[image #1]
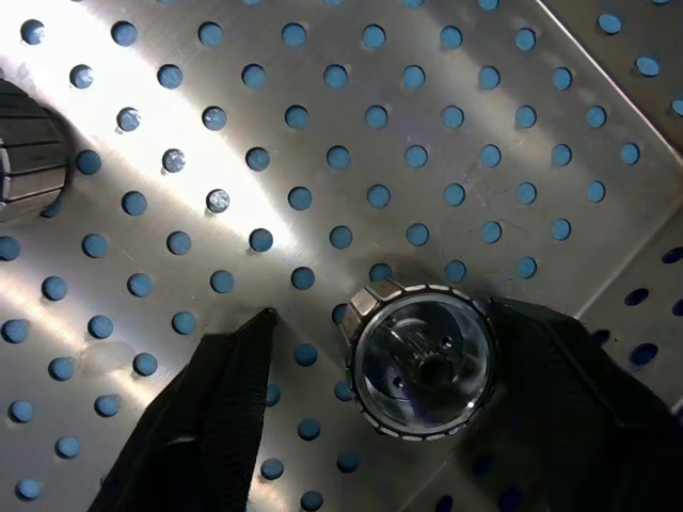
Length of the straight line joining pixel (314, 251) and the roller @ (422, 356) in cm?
~4.1 cm

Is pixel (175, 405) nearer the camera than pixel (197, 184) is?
yes

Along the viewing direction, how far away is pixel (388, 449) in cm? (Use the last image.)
~12.0 cm

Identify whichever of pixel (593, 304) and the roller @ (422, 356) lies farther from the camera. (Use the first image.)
pixel (593, 304)

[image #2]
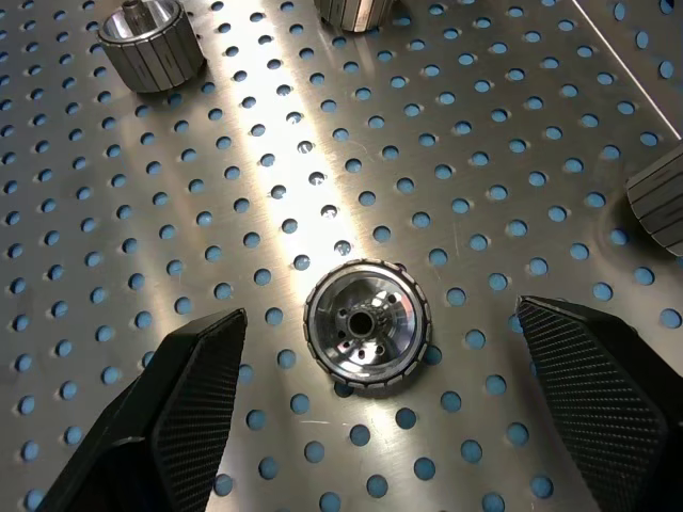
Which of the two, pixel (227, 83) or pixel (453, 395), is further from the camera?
pixel (227, 83)

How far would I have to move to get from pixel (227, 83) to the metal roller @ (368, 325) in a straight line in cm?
~13.7 cm

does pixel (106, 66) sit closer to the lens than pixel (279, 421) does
no

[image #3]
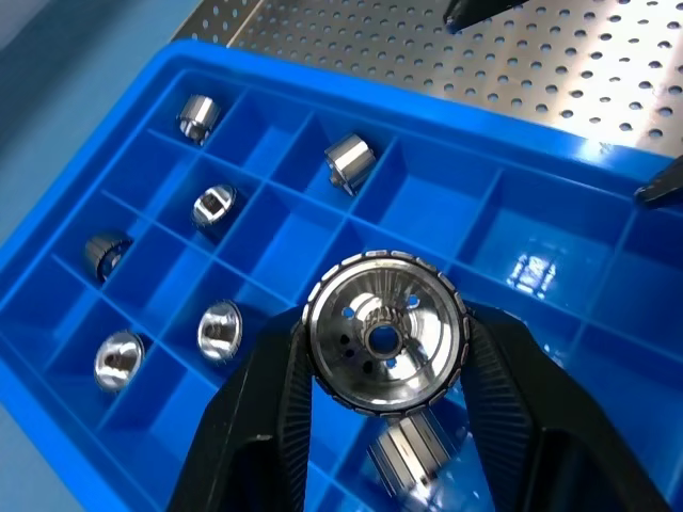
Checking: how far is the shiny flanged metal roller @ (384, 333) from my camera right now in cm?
~9.7 cm

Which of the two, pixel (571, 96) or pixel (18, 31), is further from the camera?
pixel (18, 31)

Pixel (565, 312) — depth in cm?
~17.9 cm

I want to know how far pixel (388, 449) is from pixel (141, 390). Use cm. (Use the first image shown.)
~7.0 cm

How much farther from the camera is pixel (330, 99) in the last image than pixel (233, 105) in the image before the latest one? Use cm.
5.1 cm

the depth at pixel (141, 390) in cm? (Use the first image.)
~11.3 cm

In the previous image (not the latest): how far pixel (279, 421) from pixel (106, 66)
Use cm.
~19.6 cm

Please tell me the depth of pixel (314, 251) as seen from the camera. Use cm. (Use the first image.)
~11.6 cm

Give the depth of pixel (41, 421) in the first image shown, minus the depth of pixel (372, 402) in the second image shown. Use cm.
-2.5 cm

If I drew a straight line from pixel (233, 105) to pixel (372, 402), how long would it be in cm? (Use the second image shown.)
~14.3 cm

